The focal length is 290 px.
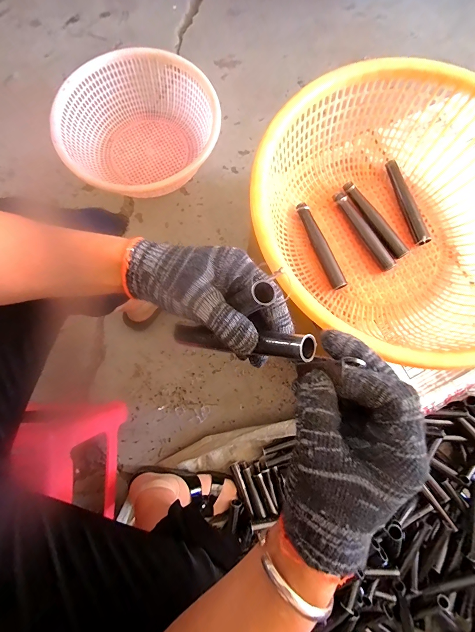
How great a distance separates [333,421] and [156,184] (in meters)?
0.68

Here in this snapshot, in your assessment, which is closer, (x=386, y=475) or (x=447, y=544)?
(x=386, y=475)

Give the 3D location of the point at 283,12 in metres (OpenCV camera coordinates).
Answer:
(0.140, -0.932, 0.902)

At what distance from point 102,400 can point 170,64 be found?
88.3 cm

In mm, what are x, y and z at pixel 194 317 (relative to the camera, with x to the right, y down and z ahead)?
(-32, 1, 222)

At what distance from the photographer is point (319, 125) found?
437 mm

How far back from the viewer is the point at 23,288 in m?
0.24

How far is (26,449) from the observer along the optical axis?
43.6 cm

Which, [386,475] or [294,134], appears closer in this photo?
[386,475]

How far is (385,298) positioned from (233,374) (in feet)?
1.30

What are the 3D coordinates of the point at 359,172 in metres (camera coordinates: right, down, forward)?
(0.208, -0.246, 0.503)

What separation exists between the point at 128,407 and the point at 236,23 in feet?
3.88

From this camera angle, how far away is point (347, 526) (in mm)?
168

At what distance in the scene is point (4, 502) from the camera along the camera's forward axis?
1.146ft

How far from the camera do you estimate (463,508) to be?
0.60 meters

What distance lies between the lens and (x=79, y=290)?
0.26 m

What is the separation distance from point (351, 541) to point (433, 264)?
0.44m

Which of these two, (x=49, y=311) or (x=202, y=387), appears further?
(x=202, y=387)

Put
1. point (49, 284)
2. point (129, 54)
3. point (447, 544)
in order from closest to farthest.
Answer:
point (49, 284), point (447, 544), point (129, 54)

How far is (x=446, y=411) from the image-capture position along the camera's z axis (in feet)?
2.17

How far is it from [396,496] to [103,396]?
677 millimetres

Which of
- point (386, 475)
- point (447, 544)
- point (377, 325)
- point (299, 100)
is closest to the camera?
point (386, 475)

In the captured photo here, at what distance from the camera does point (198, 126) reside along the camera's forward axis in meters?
0.83
